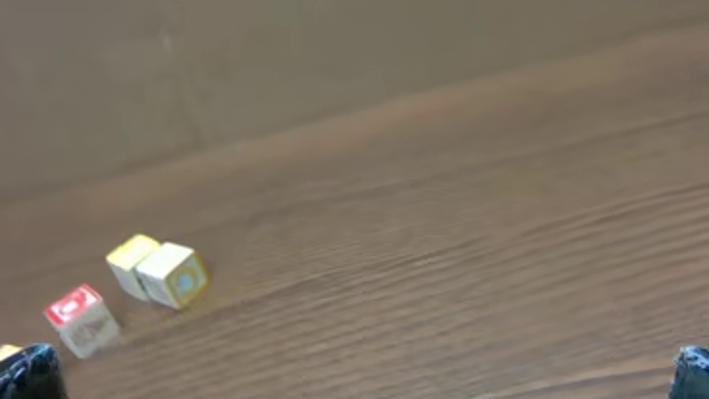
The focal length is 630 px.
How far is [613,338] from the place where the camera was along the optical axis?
313mm

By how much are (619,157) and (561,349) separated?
0.18 m

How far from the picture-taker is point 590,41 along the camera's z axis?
0.60 m

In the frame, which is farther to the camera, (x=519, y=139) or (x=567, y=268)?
(x=519, y=139)

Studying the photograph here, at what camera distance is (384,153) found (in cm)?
53.4

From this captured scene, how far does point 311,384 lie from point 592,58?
41.7 cm

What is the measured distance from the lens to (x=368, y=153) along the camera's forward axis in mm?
542

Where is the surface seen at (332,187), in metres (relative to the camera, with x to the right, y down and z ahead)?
(-0.017, -0.010, 0.506)

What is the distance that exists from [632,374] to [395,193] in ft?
0.74

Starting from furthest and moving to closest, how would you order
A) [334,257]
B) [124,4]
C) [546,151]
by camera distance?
[124,4], [546,151], [334,257]

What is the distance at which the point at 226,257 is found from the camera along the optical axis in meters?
0.46

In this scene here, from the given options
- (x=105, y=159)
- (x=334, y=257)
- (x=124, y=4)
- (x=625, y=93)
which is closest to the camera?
(x=334, y=257)

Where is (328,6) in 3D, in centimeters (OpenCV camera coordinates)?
(-2.4, -18.1, 57.7)

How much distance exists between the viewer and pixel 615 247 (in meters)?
0.36

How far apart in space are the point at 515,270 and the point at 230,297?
186mm

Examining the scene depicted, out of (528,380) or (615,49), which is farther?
(615,49)

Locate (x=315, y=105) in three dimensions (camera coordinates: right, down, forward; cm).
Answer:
(-3.9, -9.6, 62.7)

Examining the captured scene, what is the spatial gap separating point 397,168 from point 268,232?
0.12 metres

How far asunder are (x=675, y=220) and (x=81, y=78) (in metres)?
0.53

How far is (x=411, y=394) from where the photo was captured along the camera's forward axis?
31.9 centimetres

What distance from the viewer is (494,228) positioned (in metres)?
0.41

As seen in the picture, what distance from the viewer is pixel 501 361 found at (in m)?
0.32

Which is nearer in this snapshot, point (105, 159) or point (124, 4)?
point (124, 4)
